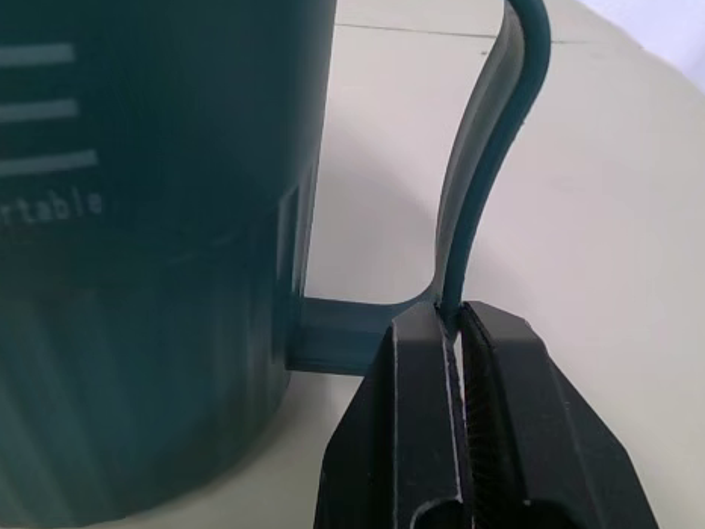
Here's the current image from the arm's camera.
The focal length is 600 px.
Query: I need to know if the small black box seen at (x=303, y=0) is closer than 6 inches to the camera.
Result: not visible
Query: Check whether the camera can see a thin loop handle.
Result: yes
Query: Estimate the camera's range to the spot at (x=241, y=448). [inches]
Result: 4.2
